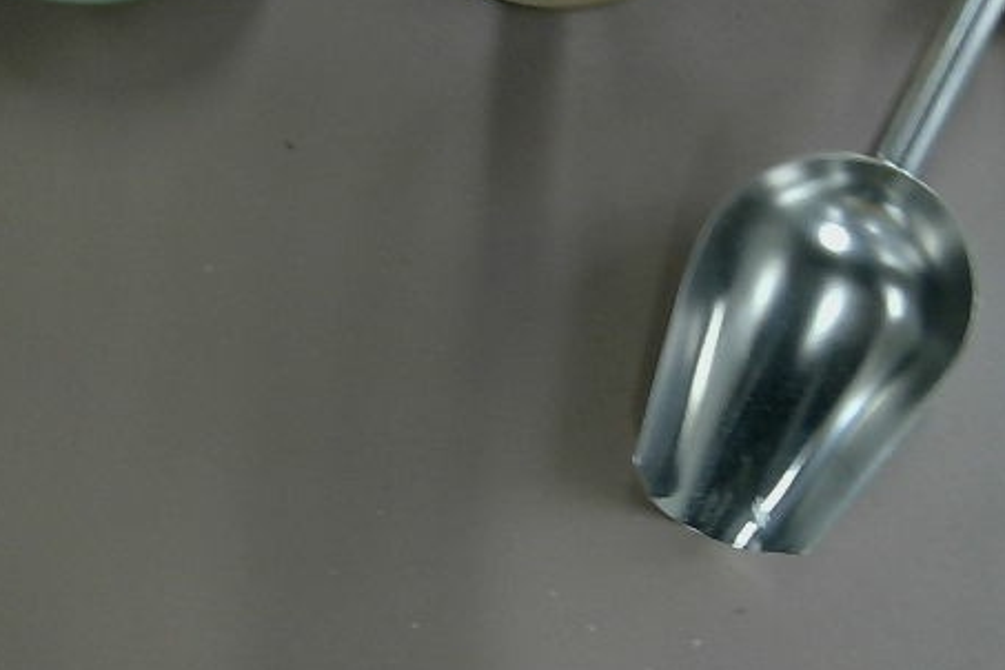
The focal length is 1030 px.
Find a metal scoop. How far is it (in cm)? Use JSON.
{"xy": [821, 309], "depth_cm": 37.1}
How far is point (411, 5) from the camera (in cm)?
40.7
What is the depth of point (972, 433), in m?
0.39
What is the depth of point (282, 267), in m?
0.40
